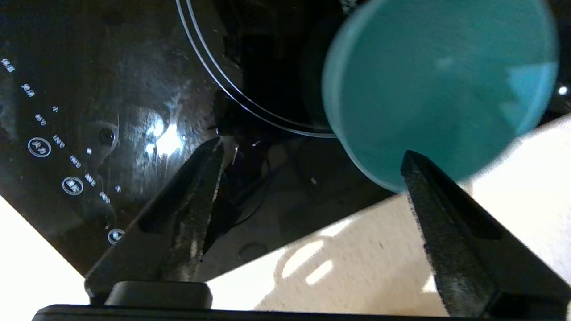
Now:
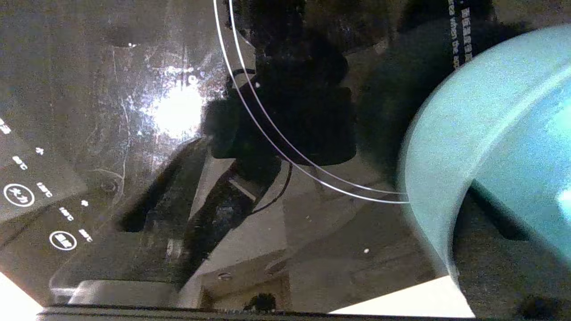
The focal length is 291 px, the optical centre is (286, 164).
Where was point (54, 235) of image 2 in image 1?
[65, 181]
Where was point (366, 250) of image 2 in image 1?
[314, 181]
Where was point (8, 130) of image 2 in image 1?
[32, 93]
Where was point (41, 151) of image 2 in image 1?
[56, 109]
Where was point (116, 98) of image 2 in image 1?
[110, 64]
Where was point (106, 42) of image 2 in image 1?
[103, 23]
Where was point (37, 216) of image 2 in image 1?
[52, 164]
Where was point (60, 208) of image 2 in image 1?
[70, 157]
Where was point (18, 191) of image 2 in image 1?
[39, 144]
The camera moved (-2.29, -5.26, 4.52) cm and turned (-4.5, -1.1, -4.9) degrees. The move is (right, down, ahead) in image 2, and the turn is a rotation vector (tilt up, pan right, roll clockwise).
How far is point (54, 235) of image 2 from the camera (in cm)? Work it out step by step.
Same point in image 1: (65, 181)
Lens distortion: small
Corrected for the turn = (65, 181) rotated by (4.5, 1.1, 4.9) degrees = (74, 140)
Shift in y = 140 - 235 = -95 px
Pixels from centre = 140 - 164 = -24 px
Depth = (focal length × move down - pixels from centre × move ahead) / shift = (291 × (-5.26) - (-24) × 4.52) / (-95) = (-1530.66 - (-108.48)) / (-95) = -1422.18 / (-95) = 15.0 cm
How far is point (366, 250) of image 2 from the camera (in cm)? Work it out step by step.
Same point in image 1: (314, 181)
Lens distortion: small
Corrected for the turn = (314, 181) rotated by (4.5, 1.1, 4.9) degrees = (319, 161)
Shift in y = 161 - 250 = -89 px
Pixels from centre = 161 - 164 = -3 px
Depth = (focal length × move down - pixels from centre × move ahead) / shift = (291 × (-5.26) - (-3) × 4.52) / (-89) = (-1530.66 - (-13.56)) / (-89) = -1517.1 / (-89) = 17.0 cm
